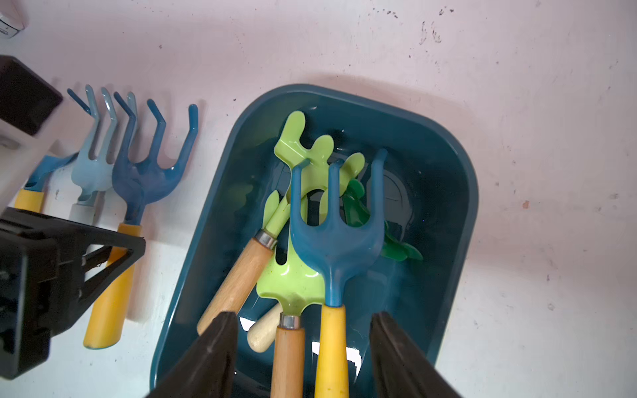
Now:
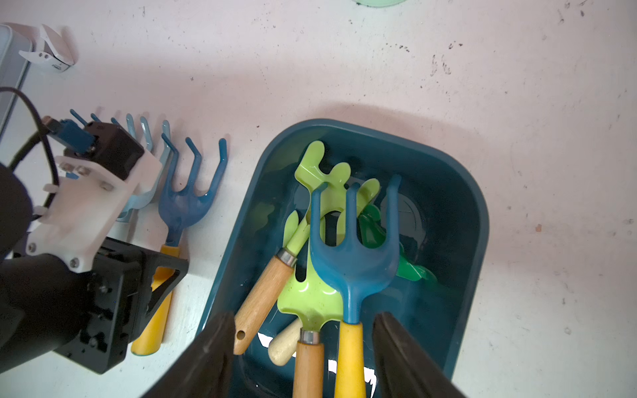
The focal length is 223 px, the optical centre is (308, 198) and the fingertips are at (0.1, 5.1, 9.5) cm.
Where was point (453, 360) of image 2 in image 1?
[438, 340]
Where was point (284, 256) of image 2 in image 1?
[263, 238]
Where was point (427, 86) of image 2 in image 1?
[416, 56]
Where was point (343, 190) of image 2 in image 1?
[326, 167]
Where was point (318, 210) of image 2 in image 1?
[298, 188]
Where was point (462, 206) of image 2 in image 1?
[452, 181]
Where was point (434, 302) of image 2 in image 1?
[420, 282]
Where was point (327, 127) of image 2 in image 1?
[308, 94]
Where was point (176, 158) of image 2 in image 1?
[134, 123]
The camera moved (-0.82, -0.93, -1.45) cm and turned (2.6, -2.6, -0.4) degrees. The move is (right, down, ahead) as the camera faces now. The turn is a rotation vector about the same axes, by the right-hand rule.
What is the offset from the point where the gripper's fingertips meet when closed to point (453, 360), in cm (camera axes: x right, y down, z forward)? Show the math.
In image 1: (438, 340)
Lens distortion: small
Corrected for the turn = (438, 340) rotated by (-2.6, 2.6, 0.4) degrees = (455, 360)
Parallax in x = 455 − 453 = 2 px, too small to triangulate
Depth ≈ 13.6 cm
Right of the camera ≈ 8.9 cm
Down from the camera ≈ 9.2 cm
From the fingertips = (right, down, depth) − fingertips = (8.9, 9.2, 13.6) − (0.1, 5.1, 9.5) = (8.8, 4.1, 4.1) cm
Would closing now pinch that exact spot? no
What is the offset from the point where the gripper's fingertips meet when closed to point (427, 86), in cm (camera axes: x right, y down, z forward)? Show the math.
In image 1: (416, 56)
Lens distortion: small
Corrected for the turn = (416, 56) rotated by (-2.6, 2.6, 0.4) degrees = (427, 68)
Parallax in y = 68 − 86 = -18 px
Pixels from centre = 68 − 198 = -130 px
Depth = (focal length × move down − pixels from centre × move ahead) ÷ parallax = (223 × (-0.93) − (-130) × (-1.45)) ÷ (-18) = (-207.39 − 188.5) ÷ (-18) = -395.89 ÷ (-18) = 22.0 cm
Right of the camera ≈ 11.9 cm
Down from the camera ≈ -10.3 cm
From the fingertips = (right, down, depth) − fingertips = (11.9, -10.3, 22.0) − (0.1, 5.1, 9.5) = (11.8, -15.4, 12.5) cm
Would closing now pinch that exact spot? no
